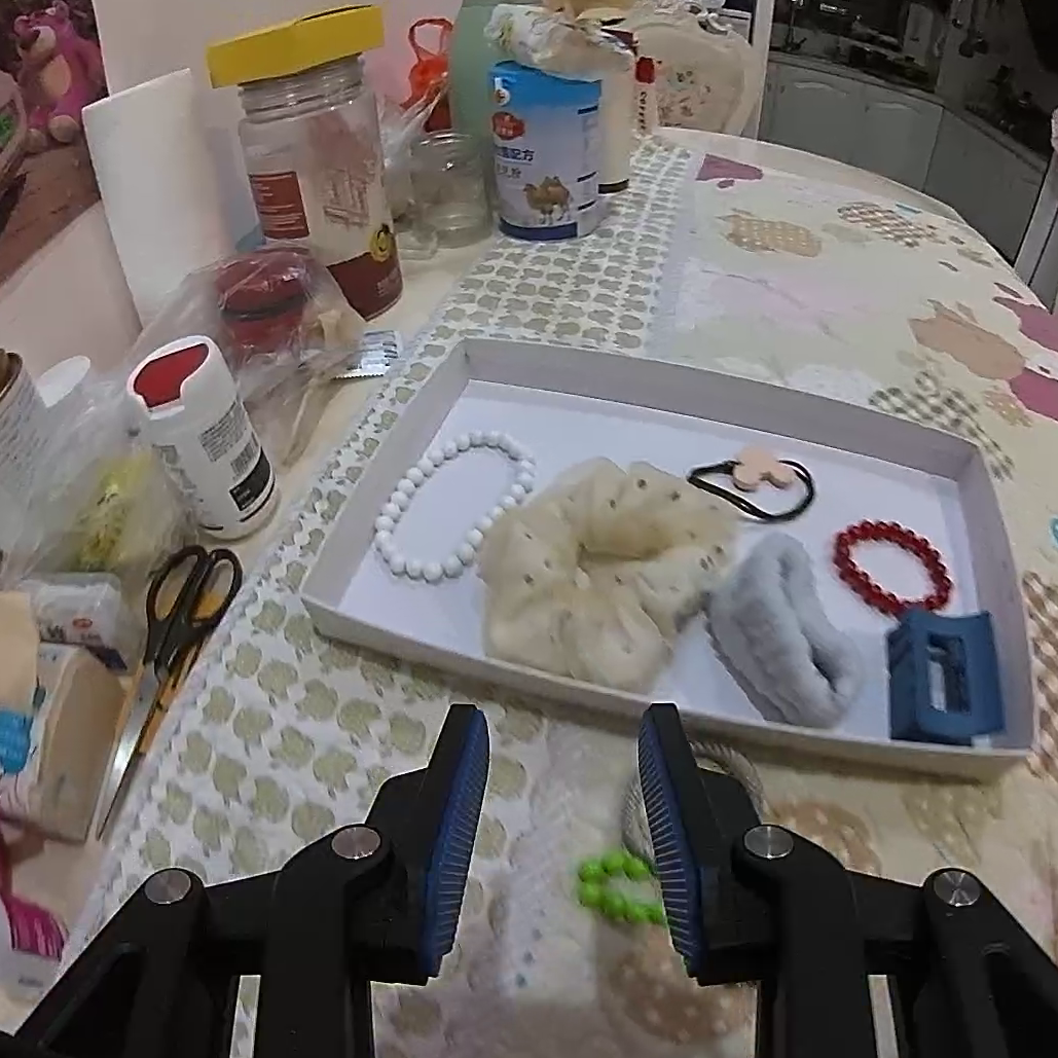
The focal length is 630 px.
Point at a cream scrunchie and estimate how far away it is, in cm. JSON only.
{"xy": [596, 573], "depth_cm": 27.3}
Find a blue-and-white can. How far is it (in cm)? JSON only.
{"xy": [545, 118], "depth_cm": 44.7}
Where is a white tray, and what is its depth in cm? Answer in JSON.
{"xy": [568, 406], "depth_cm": 38.7}
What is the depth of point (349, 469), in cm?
35.8
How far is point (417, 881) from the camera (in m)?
0.07
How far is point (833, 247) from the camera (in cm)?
56.4
